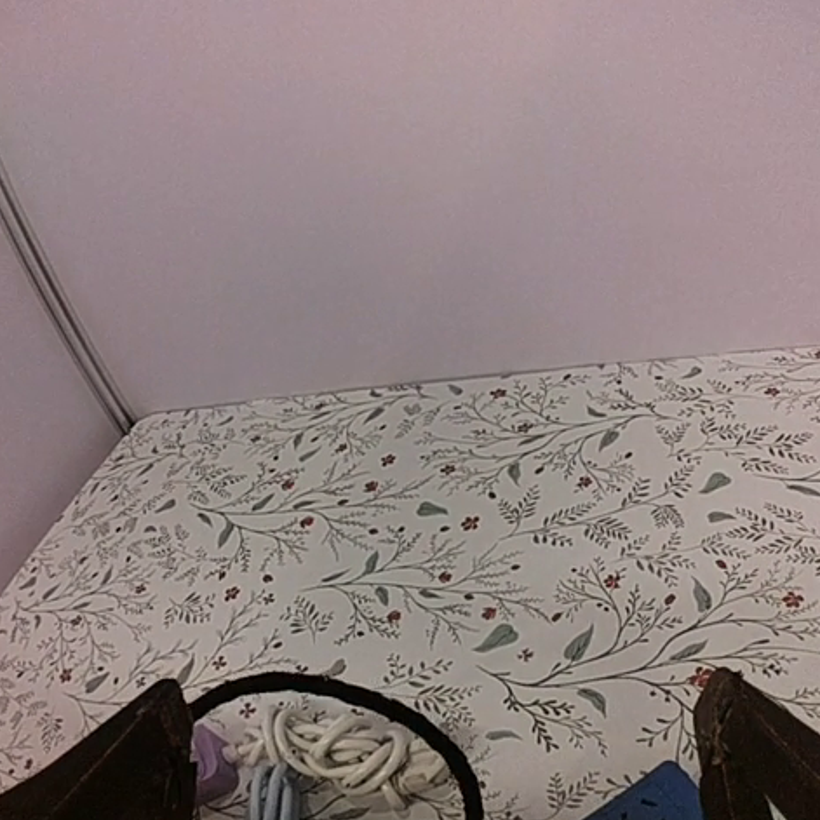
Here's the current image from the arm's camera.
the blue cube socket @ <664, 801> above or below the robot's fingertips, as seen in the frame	below
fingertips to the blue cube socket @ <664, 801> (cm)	20
